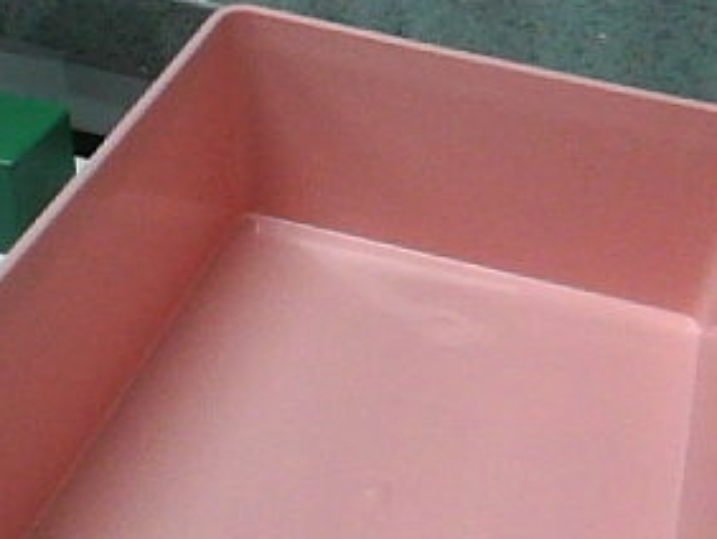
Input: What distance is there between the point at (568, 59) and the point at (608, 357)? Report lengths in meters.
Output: Looks like 0.130 m.
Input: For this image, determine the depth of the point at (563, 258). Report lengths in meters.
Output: About 0.557 m from the camera.
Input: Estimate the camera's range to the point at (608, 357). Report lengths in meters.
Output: Its depth is about 0.530 m.
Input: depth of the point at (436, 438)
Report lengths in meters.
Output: It's roughly 0.483 m from the lens.
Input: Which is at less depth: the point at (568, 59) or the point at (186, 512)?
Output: The point at (186, 512) is in front.
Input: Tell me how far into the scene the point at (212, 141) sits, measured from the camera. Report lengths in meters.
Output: The camera is 0.533 m from the point at (212, 141).
